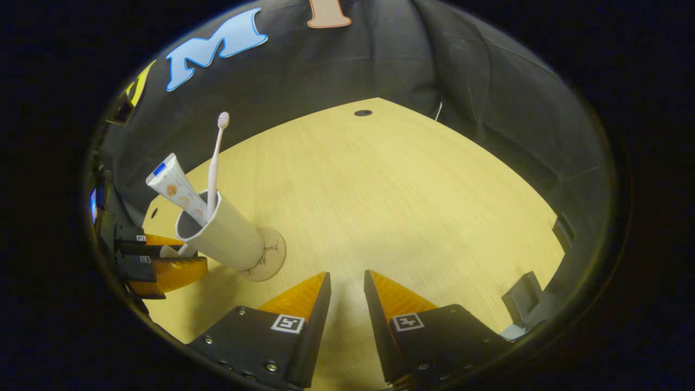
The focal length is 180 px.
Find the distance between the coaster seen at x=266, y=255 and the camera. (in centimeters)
21.5 centimeters
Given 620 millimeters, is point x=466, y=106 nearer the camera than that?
yes
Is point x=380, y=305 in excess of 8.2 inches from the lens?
no
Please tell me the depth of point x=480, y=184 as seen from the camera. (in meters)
0.219 meters
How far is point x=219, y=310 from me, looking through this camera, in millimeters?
169 millimeters
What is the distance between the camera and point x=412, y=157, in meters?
0.277 meters
